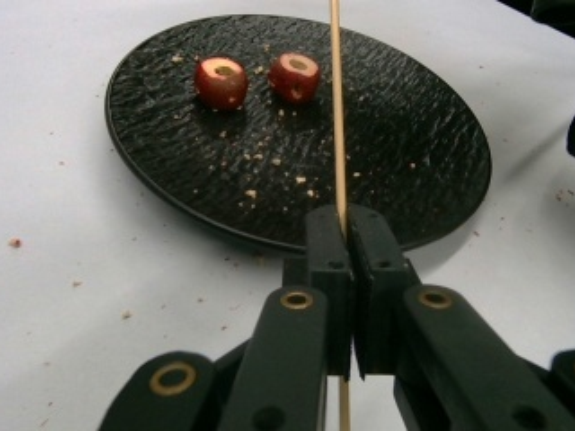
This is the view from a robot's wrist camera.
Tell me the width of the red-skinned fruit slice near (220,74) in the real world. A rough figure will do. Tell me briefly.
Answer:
Close to 3 centimetres.
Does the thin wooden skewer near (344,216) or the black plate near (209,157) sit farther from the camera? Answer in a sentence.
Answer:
It would be the black plate.
